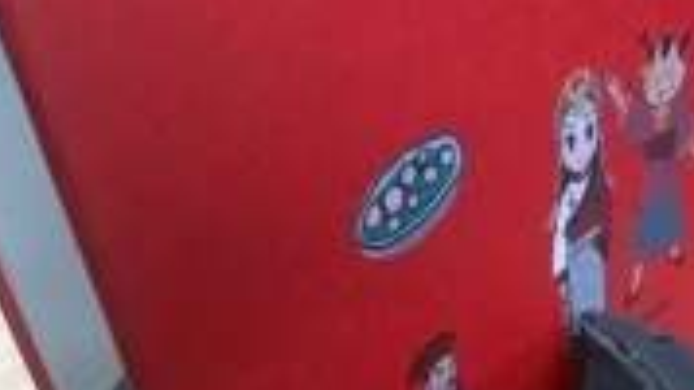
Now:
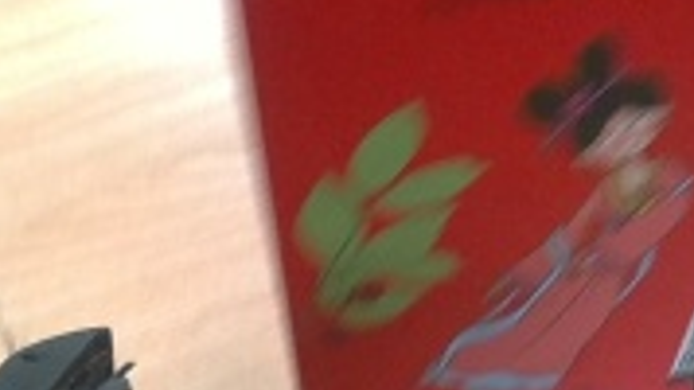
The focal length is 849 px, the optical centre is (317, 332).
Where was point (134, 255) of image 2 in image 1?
out of view
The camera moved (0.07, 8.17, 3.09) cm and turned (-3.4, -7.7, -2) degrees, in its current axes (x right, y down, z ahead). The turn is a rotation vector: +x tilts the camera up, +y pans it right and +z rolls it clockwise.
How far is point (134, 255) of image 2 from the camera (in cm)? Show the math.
Same point in image 1: out of view, so can't triangulate
Depth: about 24.5 cm
